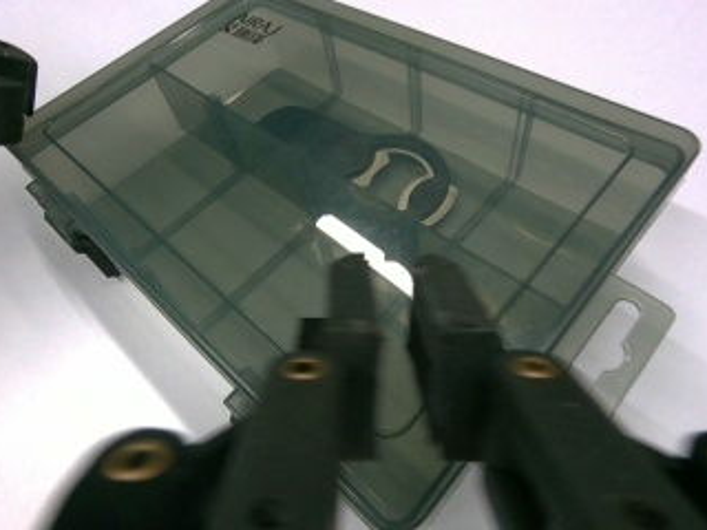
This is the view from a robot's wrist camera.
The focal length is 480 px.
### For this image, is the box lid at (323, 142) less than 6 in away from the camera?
No

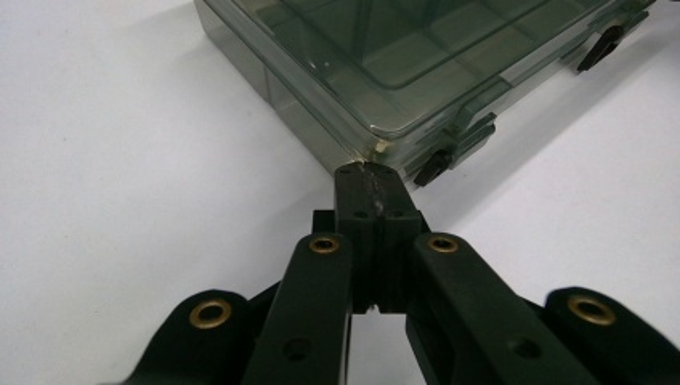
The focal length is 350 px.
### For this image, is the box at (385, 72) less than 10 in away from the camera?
Yes

